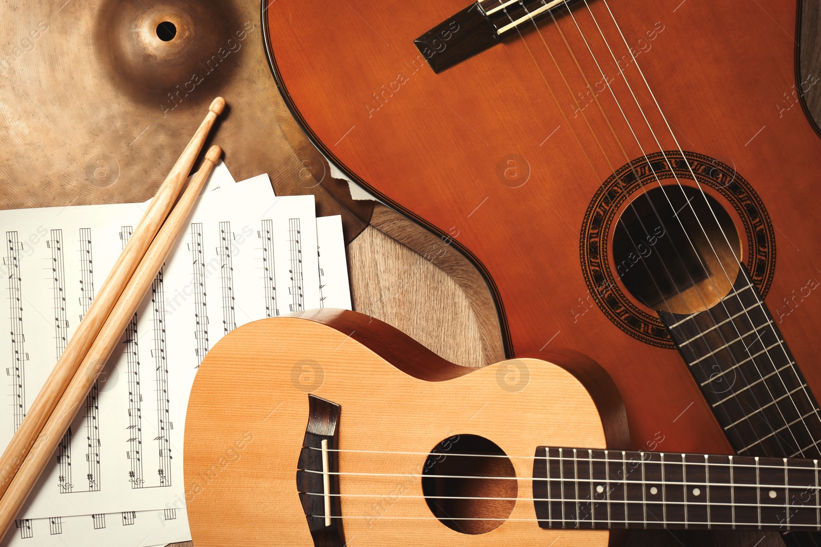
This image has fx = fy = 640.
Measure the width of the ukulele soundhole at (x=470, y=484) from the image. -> 63 mm
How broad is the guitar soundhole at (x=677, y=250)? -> 86 mm
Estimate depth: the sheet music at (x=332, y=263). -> 470 mm
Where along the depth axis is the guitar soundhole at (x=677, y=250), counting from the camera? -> 423 mm
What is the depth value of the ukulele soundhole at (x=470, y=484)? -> 400 mm
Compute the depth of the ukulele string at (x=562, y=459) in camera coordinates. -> 345 mm
